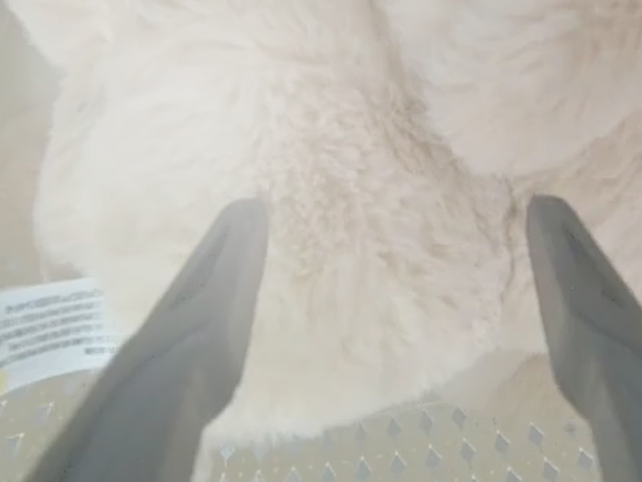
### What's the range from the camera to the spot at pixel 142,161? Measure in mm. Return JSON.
{"estimate_mm": 139}

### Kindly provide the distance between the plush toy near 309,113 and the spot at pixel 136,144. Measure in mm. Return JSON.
{"estimate_mm": 36}

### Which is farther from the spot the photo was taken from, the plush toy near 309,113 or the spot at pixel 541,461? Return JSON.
{"estimate": "spot at pixel 541,461"}

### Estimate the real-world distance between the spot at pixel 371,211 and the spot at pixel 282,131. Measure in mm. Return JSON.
{"estimate_mm": 24}

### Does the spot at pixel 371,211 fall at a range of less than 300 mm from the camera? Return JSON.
{"estimate": true}

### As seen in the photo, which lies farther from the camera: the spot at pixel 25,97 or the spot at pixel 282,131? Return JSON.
{"estimate": "spot at pixel 25,97"}

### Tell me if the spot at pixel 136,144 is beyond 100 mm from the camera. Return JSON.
{"estimate": true}

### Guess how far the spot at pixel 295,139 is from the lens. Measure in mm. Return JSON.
{"estimate_mm": 135}

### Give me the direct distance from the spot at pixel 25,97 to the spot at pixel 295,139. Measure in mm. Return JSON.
{"estimate_mm": 114}

